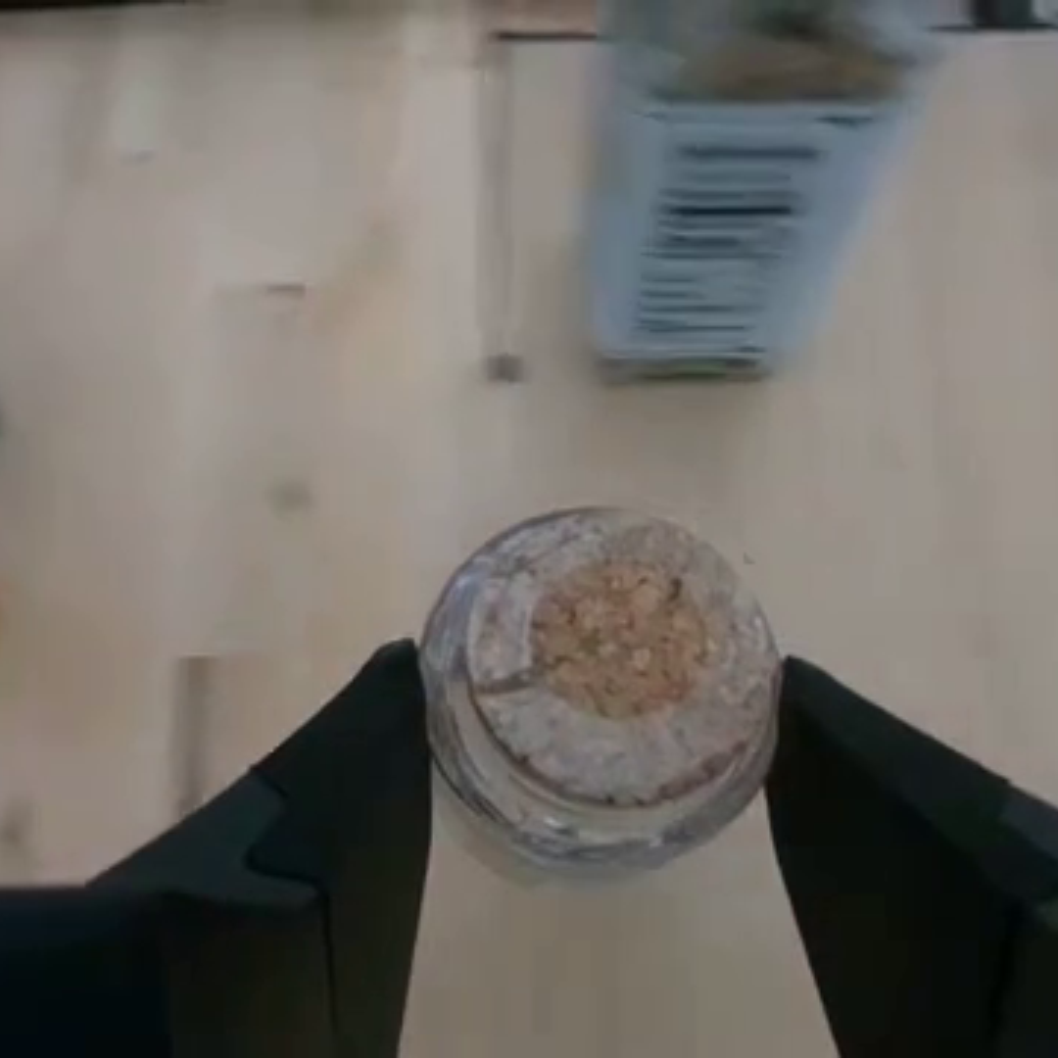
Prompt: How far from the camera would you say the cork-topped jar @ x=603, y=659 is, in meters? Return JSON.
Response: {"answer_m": 0.093}

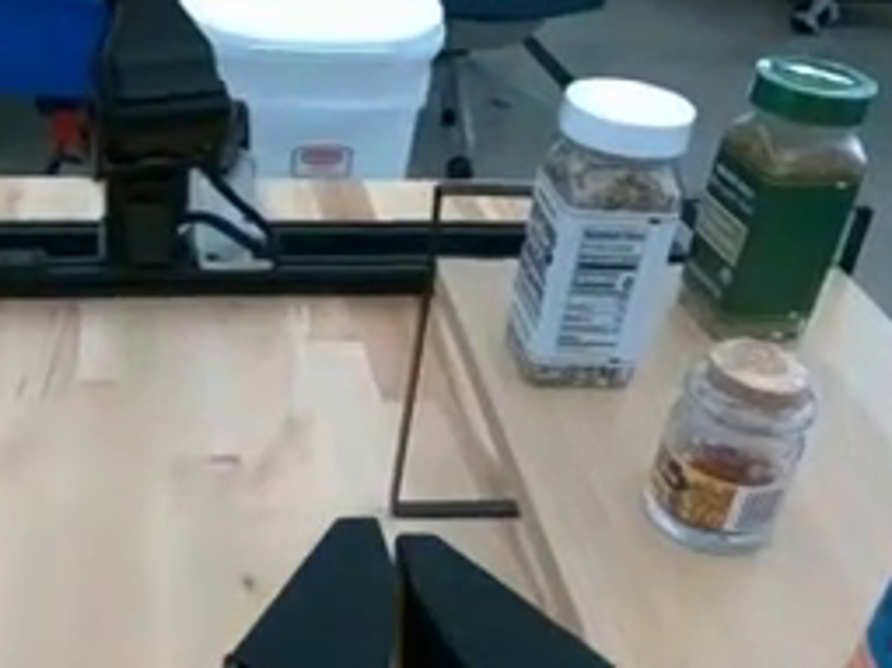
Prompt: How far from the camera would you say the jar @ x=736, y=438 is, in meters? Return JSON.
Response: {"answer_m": 0.341}

